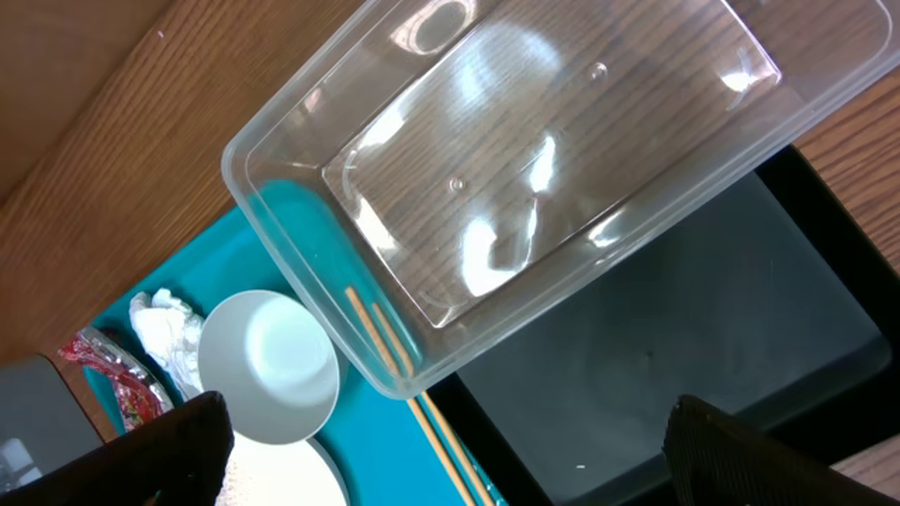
Question: To grab the white tissue, should the operator jog the gripper to the right or left, as seen in the camera image?
Answer: Left.

Question: Would the centre of the photo get closer to the crinkled red snack wrapper if the crinkled red snack wrapper were nudged slightly leftward?
Answer: No.

Question: If the white tissue were nudged away from the picture's centre line, which way would it travel, right or left?
Answer: Left.

